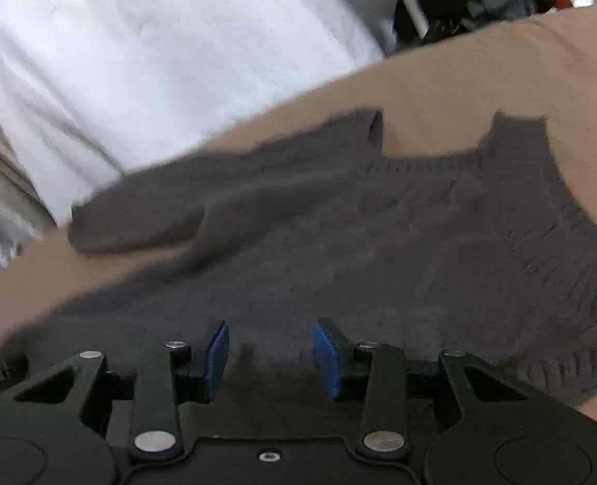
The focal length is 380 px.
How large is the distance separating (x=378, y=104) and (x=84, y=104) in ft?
1.826

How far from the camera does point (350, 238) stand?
254 mm

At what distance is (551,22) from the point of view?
298mm

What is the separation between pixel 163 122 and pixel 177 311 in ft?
1.534

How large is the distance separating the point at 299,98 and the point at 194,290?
0.269 metres

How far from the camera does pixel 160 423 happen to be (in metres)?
0.060

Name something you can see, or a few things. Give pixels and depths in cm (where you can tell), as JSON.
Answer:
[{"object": "brown bench", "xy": [586, 63]}, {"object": "dark knit sweater", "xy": [378, 245], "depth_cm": 24.0}]

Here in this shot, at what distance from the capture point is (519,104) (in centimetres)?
25.7

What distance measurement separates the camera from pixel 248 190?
295mm

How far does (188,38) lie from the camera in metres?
0.558

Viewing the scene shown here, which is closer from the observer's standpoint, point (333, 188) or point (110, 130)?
point (333, 188)

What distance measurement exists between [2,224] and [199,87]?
37.96 inches

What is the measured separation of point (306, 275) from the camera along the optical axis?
25.7 centimetres

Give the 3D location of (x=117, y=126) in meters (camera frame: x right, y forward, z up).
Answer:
(-0.335, 0.637, 0.220)

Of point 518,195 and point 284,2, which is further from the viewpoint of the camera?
point 284,2

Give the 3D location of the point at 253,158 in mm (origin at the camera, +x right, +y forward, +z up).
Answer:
(-43, 364, 81)

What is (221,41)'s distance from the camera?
562 millimetres

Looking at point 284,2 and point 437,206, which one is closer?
point 437,206
